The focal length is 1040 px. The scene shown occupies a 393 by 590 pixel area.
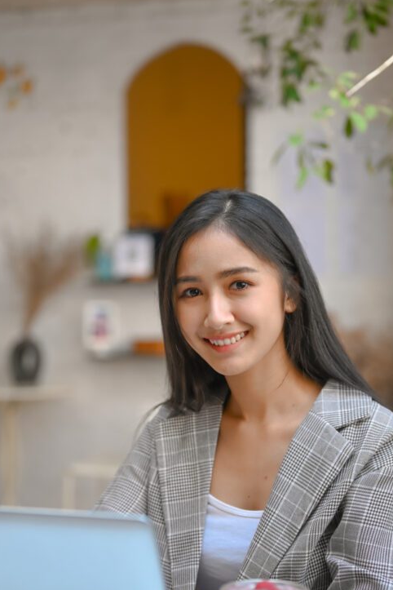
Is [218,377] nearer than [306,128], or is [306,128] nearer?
[218,377]

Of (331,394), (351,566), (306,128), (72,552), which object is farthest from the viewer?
(306,128)

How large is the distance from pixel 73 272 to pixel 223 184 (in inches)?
38.2

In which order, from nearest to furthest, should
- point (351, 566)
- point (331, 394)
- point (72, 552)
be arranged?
point (72, 552)
point (351, 566)
point (331, 394)

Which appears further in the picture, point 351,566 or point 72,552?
point 351,566

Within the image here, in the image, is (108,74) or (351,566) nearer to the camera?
(351,566)

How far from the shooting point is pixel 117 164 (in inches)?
224

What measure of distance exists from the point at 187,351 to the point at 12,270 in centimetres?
428

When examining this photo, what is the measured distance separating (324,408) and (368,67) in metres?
4.04

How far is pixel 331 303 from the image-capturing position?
209 inches

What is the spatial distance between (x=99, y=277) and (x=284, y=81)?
2.73m

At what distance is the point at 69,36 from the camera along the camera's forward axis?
578 cm

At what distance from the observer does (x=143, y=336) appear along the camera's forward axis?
5.64 m

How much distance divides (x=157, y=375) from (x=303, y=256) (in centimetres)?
396

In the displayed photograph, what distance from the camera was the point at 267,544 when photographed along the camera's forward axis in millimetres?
1440

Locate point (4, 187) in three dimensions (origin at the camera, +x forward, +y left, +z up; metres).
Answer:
(5.91, 1.09, 0.61)

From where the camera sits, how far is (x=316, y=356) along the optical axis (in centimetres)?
161

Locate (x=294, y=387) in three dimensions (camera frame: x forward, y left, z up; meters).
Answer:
(1.64, -0.16, -0.15)

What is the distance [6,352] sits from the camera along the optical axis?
5.90m

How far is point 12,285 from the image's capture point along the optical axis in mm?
5884

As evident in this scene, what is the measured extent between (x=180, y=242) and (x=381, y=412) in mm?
392

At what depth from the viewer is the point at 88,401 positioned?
5.74 metres

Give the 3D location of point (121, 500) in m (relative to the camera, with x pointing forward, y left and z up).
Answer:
(1.63, 0.12, -0.32)
